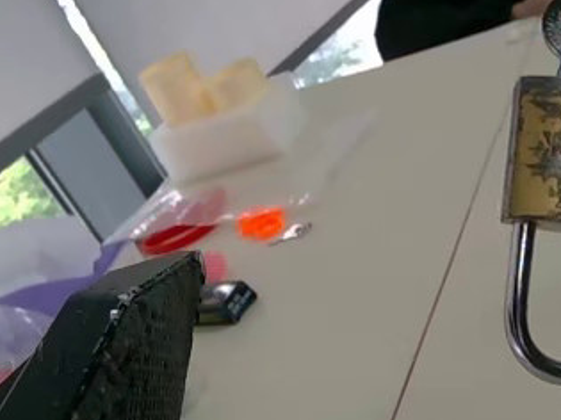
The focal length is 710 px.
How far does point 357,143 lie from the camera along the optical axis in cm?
60.0

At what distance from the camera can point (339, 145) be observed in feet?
2.018

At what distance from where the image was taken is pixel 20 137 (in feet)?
3.014

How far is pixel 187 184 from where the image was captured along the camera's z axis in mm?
700

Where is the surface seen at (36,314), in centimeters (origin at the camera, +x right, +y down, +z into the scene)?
(-11.9, 5.1, 35.7)

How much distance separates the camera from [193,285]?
100 mm

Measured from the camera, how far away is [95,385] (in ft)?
0.220

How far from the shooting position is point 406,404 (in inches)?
11.69

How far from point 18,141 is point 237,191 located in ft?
1.379

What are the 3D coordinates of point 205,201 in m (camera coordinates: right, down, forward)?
(-0.065, -0.007, 0.634)

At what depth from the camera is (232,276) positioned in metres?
0.489

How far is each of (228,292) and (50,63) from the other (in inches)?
24.70

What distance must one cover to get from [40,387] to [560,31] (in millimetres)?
96

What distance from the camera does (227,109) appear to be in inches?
25.47

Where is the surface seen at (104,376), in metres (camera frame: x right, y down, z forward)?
(-0.017, 0.016, 0.069)
